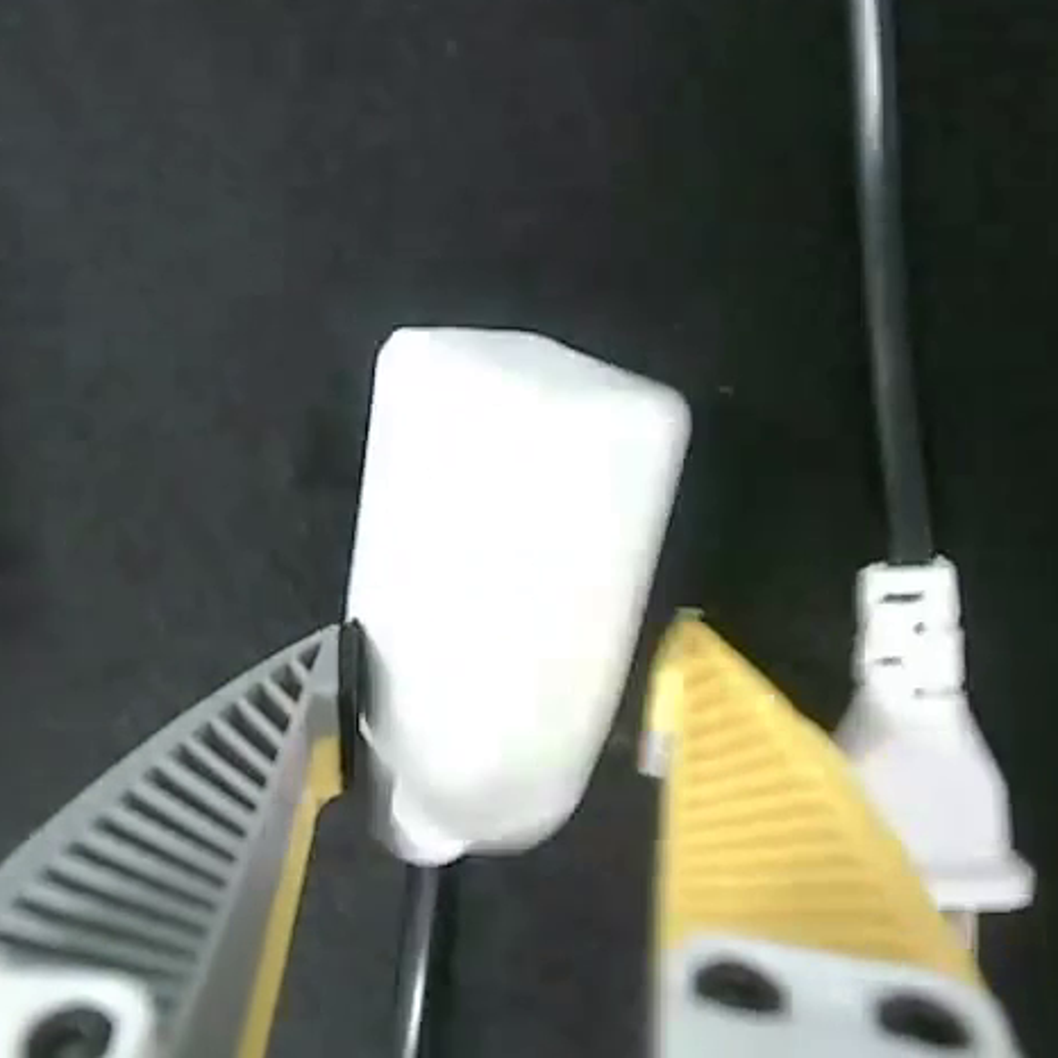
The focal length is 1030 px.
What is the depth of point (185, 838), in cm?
9.3
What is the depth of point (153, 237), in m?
0.12
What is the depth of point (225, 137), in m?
0.12
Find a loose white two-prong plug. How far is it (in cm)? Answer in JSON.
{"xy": [929, 743], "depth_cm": 11.5}
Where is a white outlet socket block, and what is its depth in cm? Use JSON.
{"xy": [509, 584], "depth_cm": 10.9}
